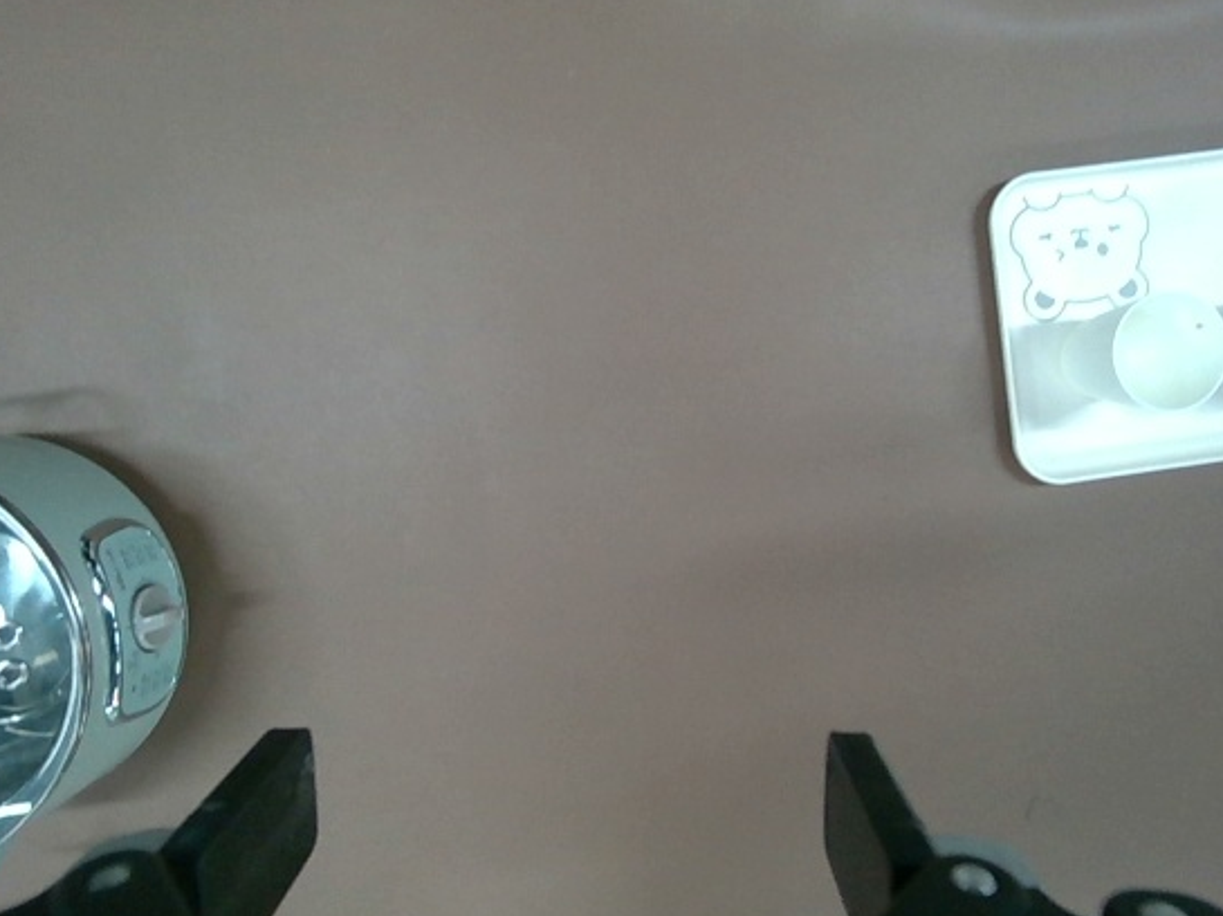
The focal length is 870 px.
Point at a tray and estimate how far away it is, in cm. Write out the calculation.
Position in the image: (1055, 429)
Edges: (1156, 158), (1195, 466)
Size in pixels = √((1195 - 1156)² + (466 - 158)²) = 310 px
Actual size ≈ 22.4 cm
Depth = focal length · actual size / size in pixels = 870 · 22.4 / 310 = 62.9 cm
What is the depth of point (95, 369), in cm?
60.3
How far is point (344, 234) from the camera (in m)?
0.605
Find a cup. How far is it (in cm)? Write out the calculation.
Position in the image: (1176, 351)
Edges: (1146, 297), (1146, 407)
Size in pixels = 407 - 297 = 110 px
Actual size ≈ 7.0 cm
Depth = focal length · actual size / size in pixels = 870 · 7.0 / 110 = 55.4 cm
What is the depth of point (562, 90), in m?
0.606
